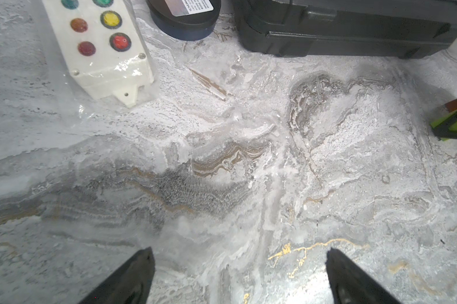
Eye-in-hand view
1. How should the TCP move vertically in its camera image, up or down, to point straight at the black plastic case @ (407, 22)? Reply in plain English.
In the wrist camera frame, the gripper points at the black plastic case by going up.
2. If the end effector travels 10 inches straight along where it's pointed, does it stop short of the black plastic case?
No.
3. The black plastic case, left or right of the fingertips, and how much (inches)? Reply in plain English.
The sideways correction needed to align the end effector with the black plastic case is 8.1 inches right.
